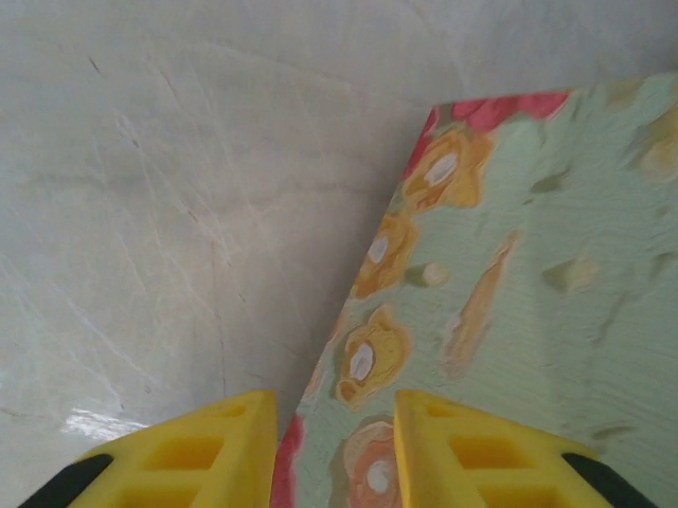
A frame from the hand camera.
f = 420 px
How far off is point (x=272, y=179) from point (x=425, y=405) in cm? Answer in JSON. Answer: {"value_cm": 11.7}
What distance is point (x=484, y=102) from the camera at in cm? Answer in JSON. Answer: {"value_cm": 14.7}
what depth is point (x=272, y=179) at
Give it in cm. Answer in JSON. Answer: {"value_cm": 17.1}
